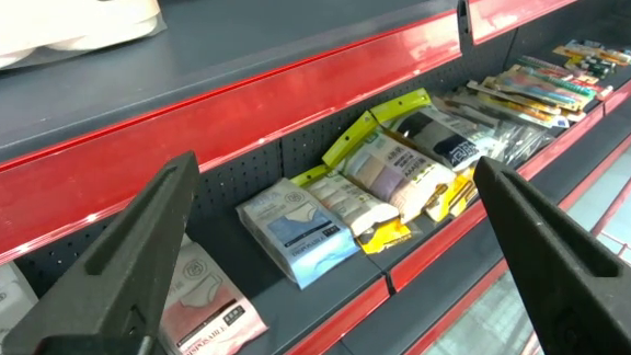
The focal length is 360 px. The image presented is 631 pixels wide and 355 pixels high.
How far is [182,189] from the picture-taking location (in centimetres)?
11.4

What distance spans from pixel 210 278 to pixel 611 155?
5.282ft

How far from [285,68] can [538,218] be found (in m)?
0.170

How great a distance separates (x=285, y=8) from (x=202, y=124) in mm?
150

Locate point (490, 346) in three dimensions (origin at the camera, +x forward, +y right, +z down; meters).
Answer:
(1.029, 0.497, 0.483)

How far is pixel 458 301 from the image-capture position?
3.236ft

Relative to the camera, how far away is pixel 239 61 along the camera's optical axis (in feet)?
0.705

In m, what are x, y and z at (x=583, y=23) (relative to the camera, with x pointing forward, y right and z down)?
(1.391, 1.013, -0.584)

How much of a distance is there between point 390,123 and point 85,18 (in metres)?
0.631

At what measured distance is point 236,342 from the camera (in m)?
0.496

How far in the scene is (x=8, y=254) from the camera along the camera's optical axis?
0.171 meters

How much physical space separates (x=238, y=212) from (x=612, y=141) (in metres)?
1.564

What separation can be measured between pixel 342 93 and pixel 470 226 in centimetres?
57.9

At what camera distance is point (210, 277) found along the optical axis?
1.807 feet

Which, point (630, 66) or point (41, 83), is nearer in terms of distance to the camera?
point (41, 83)

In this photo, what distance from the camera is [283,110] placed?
0.231m

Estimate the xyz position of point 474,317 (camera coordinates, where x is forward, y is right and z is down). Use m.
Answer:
(1.082, 0.475, 0.419)

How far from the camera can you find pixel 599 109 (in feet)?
3.287

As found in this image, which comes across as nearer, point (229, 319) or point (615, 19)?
point (229, 319)

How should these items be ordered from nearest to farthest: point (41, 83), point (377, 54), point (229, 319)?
point (41, 83), point (377, 54), point (229, 319)

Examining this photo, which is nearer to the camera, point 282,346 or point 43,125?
point 43,125

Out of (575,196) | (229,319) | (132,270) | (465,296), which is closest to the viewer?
(132,270)

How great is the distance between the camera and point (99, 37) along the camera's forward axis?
0.750 feet
